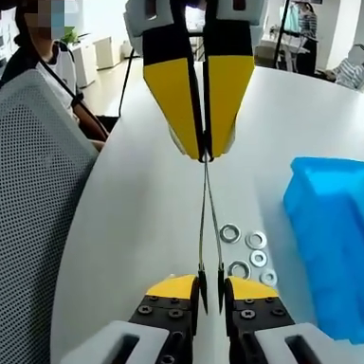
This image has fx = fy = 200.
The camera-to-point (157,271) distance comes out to 152 mm.
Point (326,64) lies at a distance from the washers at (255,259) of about 4644 mm.
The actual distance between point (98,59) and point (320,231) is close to 4284 mm.
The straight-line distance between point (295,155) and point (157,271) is 231 mm.
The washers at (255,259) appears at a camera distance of 154 mm.
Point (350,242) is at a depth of 146 mm.
